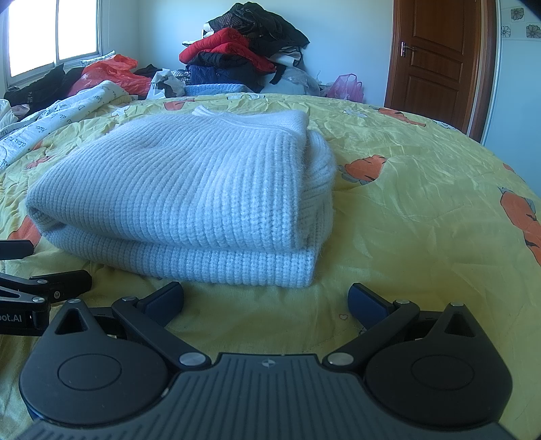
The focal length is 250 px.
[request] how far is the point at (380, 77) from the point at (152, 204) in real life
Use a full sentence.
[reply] The actual distance between the point at (152, 204) and the point at (380, 77) is close to 236 centimetres.
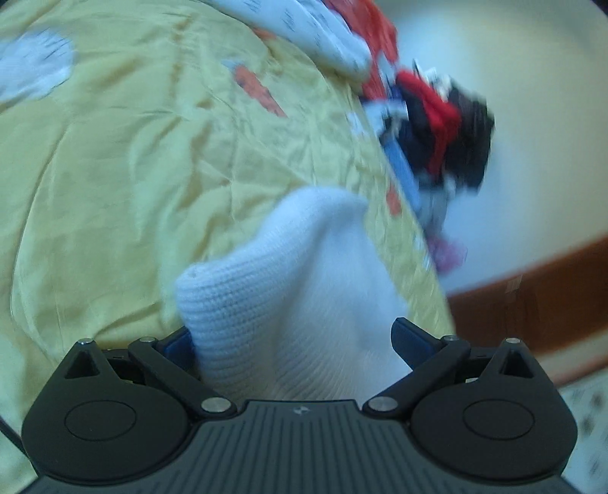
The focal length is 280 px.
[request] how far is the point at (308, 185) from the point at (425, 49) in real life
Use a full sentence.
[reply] The actual distance between the point at (425, 49) and the point at (308, 185) is close to 249 centimetres.
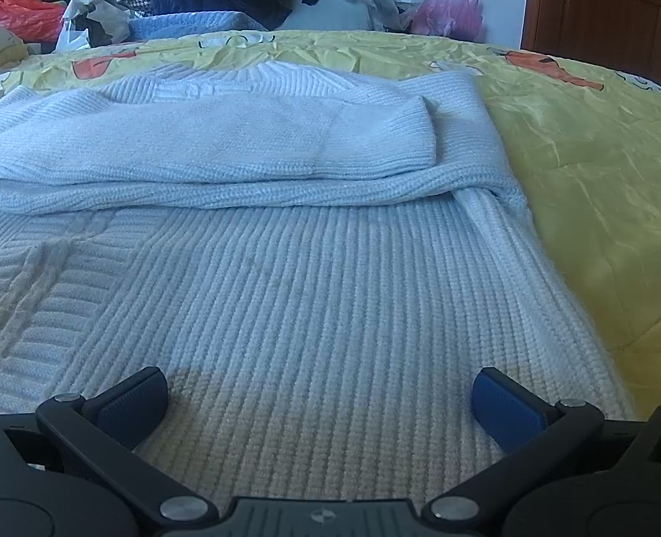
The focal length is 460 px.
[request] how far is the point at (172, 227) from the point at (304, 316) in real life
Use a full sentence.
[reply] The actual distance between the point at (304, 316) and the point at (172, 227) is close to 9 centimetres.
